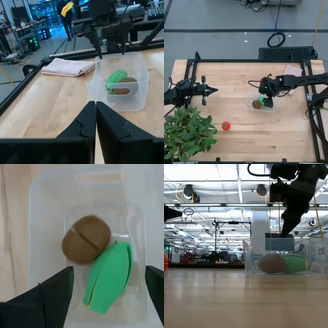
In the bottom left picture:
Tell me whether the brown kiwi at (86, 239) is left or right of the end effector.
Left
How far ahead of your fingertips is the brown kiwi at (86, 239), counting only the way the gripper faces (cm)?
Approx. 7 centimetres
